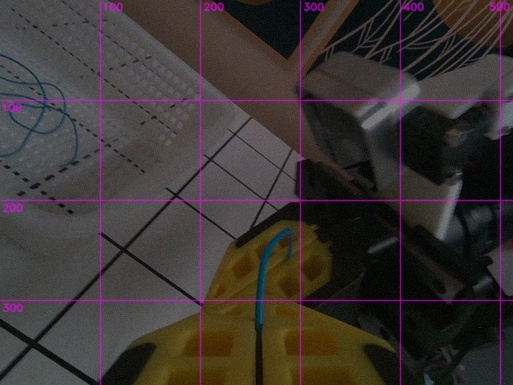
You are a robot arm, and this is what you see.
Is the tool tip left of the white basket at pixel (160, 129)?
no
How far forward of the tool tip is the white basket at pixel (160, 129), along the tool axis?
around 32.2 centimetres
